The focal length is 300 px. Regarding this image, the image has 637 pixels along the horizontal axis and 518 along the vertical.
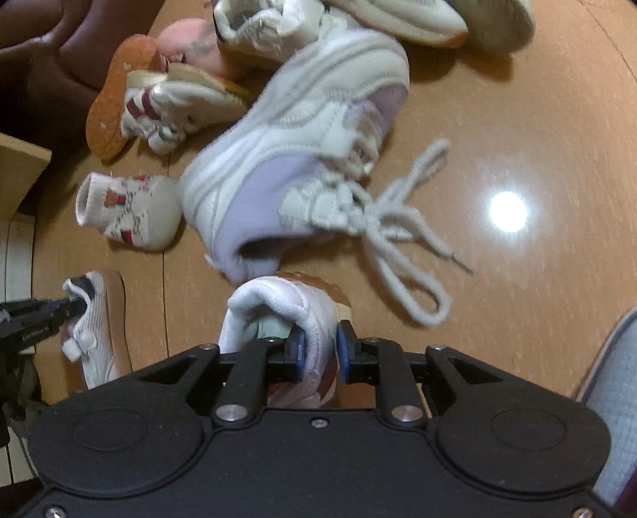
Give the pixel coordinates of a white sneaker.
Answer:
[278, 314]

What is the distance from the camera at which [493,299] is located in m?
0.16

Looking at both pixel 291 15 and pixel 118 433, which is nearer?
pixel 118 433

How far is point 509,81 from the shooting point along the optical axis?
16.5cm

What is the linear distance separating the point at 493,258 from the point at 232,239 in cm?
16.0

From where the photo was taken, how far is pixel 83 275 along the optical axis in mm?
237

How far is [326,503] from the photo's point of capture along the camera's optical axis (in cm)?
3.5

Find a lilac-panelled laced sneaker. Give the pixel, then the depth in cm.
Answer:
(294, 147), 14.3 cm

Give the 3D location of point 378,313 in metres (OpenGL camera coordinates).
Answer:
(0.037, -0.034, -0.187)

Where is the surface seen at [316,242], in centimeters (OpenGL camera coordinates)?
(-0.3, 1.2, -19.9)

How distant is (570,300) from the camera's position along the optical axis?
0.14 meters

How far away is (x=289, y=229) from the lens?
158 millimetres

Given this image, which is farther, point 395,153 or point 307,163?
point 395,153

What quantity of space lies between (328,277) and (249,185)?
0.269 ft

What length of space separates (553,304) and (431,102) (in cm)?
16.6

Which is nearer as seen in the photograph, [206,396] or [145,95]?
[206,396]

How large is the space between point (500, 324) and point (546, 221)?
77mm

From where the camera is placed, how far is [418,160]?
0.17 m

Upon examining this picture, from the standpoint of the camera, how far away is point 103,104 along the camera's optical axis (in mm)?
243
